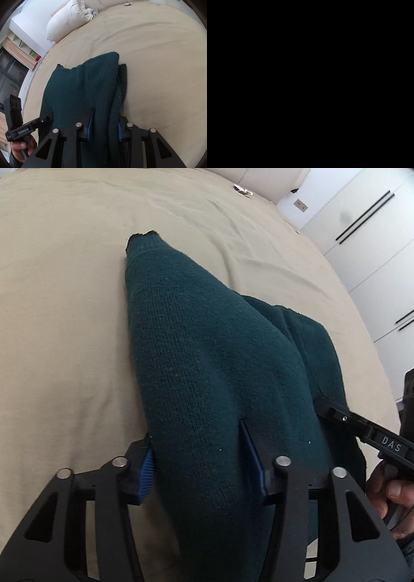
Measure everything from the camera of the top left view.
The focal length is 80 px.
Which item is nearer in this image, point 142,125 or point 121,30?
point 142,125

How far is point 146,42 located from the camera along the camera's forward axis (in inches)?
6.68

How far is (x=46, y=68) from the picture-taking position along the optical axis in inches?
20.33

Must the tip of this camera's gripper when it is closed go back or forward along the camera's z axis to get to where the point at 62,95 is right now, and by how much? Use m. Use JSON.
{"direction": "forward", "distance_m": 0.044}

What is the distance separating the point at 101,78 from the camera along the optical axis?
13.2 centimetres

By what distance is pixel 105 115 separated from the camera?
3.87 inches

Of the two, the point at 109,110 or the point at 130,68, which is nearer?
the point at 109,110

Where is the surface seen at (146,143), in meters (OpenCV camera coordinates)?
(0.042, 0.054, 0.056)

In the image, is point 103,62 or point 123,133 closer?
point 123,133

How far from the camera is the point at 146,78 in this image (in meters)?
0.13

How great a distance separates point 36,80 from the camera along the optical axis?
57.4cm

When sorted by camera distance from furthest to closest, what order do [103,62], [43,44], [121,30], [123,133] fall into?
[43,44] > [121,30] > [103,62] > [123,133]

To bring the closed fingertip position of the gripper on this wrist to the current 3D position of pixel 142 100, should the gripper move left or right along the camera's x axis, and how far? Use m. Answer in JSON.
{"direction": "right", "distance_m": 0.063}

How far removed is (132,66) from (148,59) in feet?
0.13

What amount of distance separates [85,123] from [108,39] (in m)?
0.29

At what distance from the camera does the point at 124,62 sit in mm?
172

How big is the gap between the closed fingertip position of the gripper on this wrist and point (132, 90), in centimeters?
6.1

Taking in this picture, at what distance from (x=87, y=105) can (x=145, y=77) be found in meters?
0.12

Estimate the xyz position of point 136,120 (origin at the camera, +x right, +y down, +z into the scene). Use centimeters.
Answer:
(5.1, 4.9, 11.0)

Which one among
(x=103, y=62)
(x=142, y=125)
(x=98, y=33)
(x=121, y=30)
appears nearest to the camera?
(x=142, y=125)

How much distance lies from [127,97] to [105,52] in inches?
6.34

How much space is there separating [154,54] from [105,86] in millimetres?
140

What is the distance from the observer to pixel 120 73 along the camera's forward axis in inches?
6.05

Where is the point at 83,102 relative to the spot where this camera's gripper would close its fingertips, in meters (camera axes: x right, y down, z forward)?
(-0.037, -0.014, 0.003)

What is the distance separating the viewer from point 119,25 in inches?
11.52

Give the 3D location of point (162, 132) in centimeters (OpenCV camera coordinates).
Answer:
(8.8, 6.6, 8.1)

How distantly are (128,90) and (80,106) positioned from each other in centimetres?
9.1
